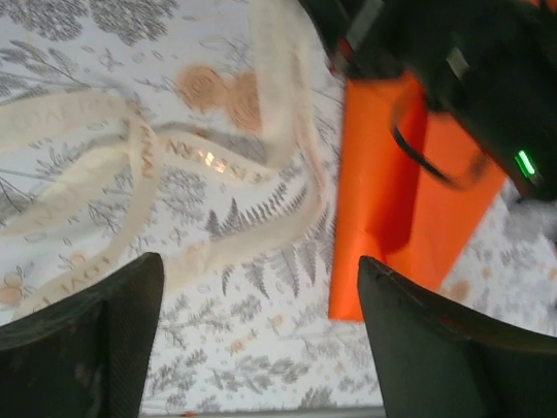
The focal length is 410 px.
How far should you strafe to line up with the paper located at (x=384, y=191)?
10.5 centimetres right to line up with the paper located at (x=384, y=191).
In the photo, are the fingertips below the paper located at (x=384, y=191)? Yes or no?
Yes.
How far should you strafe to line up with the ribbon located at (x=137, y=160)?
8.0 centimetres left to line up with the ribbon located at (x=137, y=160).
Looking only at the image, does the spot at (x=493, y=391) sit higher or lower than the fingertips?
The spot at (x=493, y=391) is lower in the image.
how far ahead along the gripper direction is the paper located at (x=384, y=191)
Around 15.1 centimetres forward.
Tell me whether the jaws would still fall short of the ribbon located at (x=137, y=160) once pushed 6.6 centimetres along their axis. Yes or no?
Yes.
